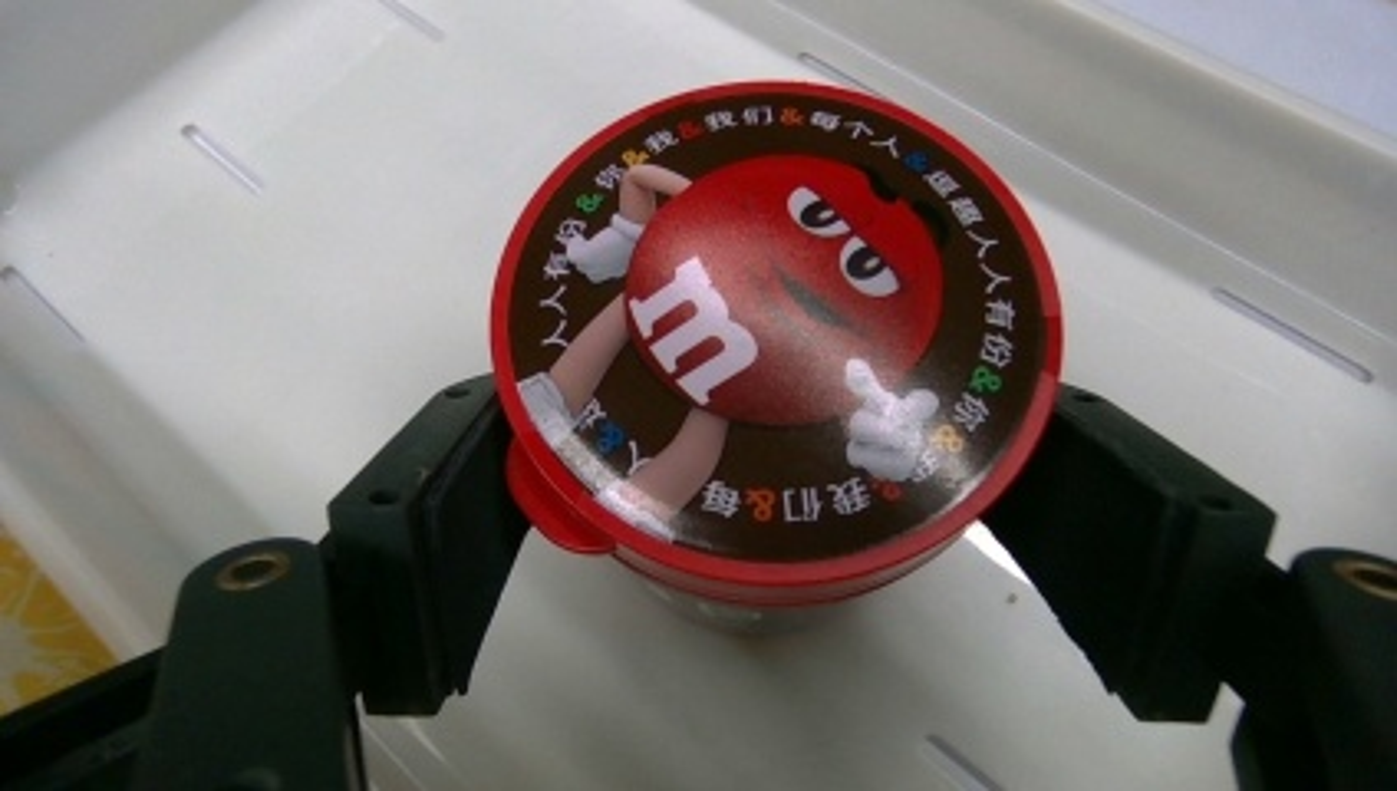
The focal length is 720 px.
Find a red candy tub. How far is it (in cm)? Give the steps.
Pixel: (775, 331)
Edges: (492, 344), (1059, 344)
Apparent size = 1059 - 492 = 567 px
Actual size ~ 6.0 cm
Distance from the camera = focal length * actual size / apparent size = 720 * 6.0 / 567 = 7.6 cm
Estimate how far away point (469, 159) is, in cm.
18.3
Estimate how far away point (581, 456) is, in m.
0.072
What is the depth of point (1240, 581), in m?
0.068
